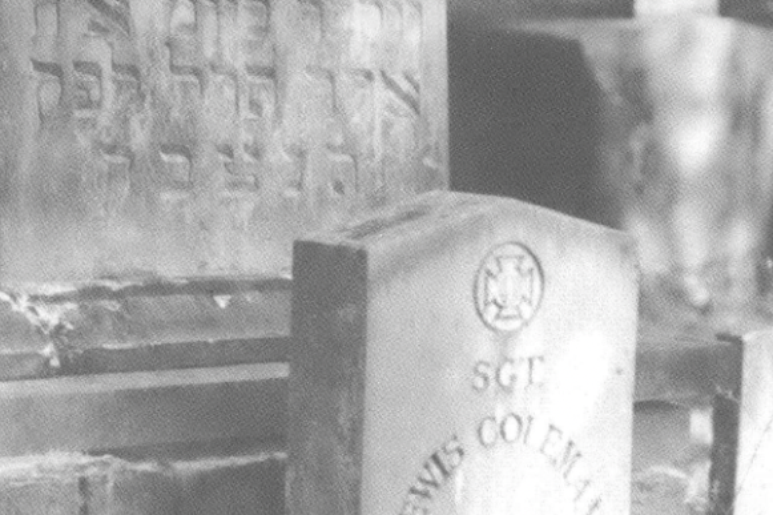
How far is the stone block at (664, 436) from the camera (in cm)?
418.4
